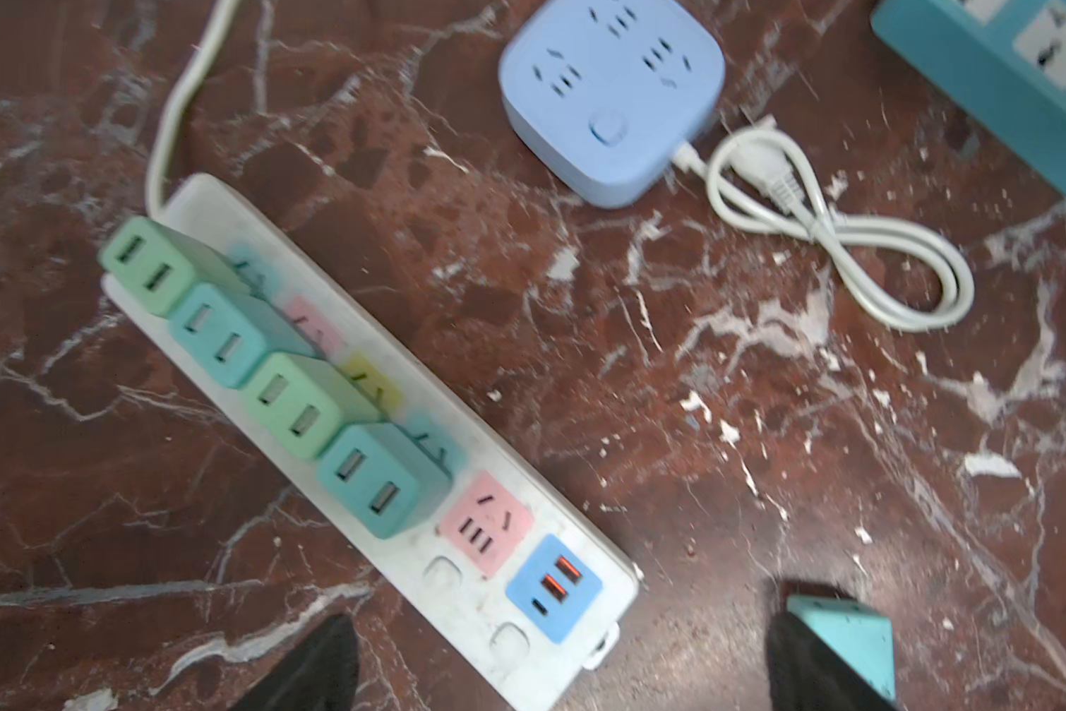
Does nudging the long white power strip toward the left edge of the picture mean closing in on the teal cube plug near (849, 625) sideways?
[1] yes
[2] no
Answer:
2
If the teal cube plug and the long white power strip were packed into a tray keeping their left-to-right order from the photo, which end would the teal cube plug go in, left or right?
[1] left
[2] right
Answer:
2
